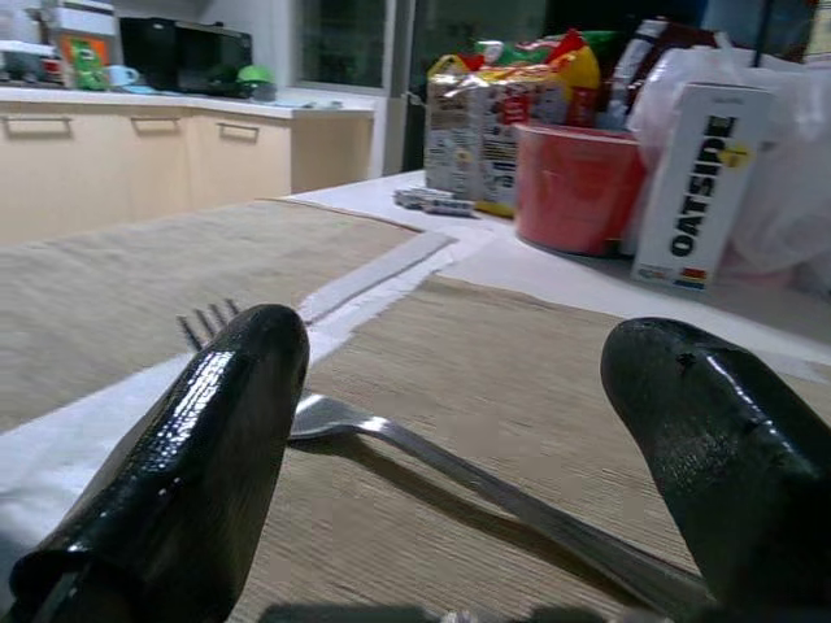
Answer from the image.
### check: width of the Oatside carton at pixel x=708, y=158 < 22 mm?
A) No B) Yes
A

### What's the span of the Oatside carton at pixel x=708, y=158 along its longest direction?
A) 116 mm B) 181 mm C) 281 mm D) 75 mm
A

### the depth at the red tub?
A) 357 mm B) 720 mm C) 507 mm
A

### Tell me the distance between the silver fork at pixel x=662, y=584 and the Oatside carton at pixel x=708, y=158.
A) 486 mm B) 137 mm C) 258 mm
C

